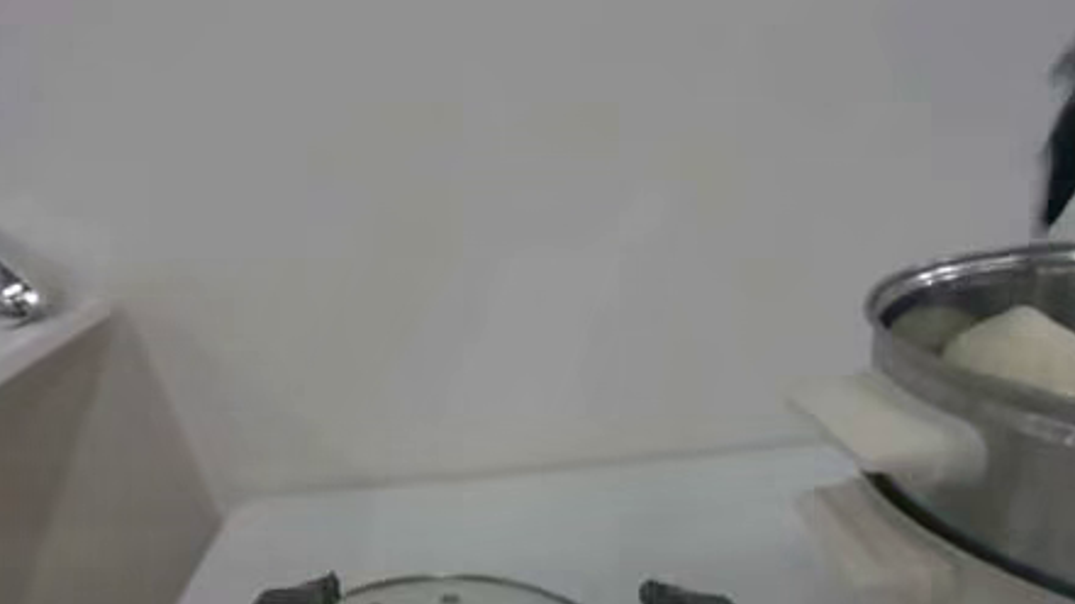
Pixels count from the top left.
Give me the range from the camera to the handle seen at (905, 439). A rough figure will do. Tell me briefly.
The range from the camera to the handle seen at (905, 439) is 31 cm.
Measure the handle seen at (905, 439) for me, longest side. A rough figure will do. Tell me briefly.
Taking its longest dimension, the handle seen at (905, 439) measures about 8 cm.
